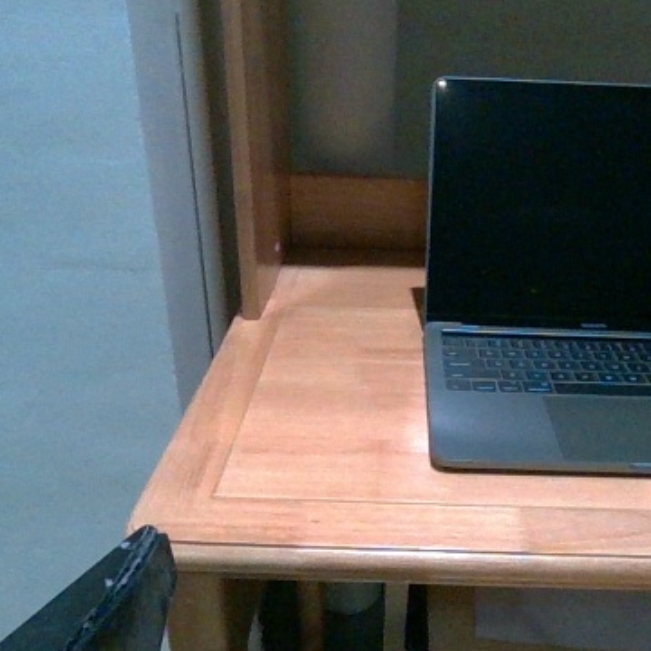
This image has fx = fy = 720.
Give the fingertip-relative position of the desk leg at column 212, row 613, gripper frame. (Unit: centimeters) Just the number. Use signs: + is right and down and forward. (-12.3, 25.1, 23.1)
